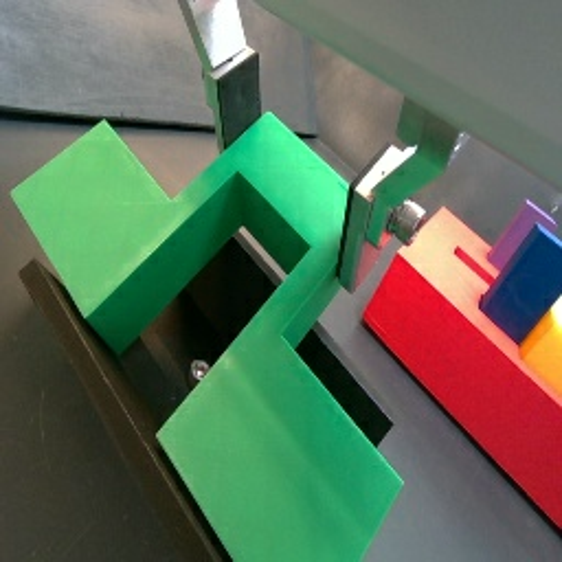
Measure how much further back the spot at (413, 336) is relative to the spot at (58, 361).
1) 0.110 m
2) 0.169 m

1) 0.110 m

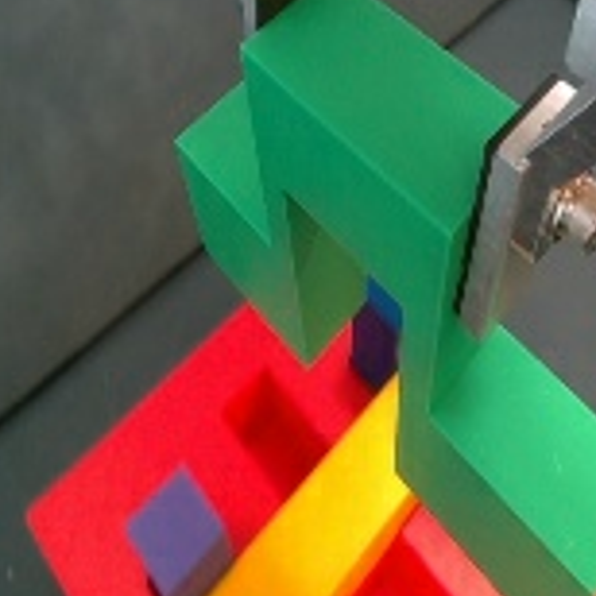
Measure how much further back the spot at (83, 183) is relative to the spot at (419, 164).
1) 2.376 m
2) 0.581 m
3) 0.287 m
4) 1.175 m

3) 0.287 m

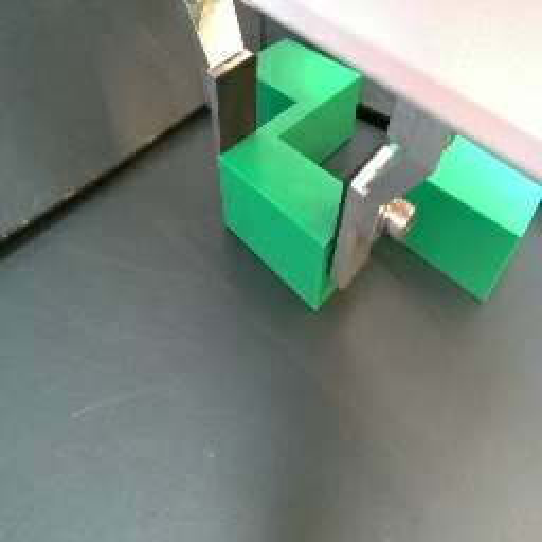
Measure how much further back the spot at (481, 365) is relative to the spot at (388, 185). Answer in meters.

0.022 m

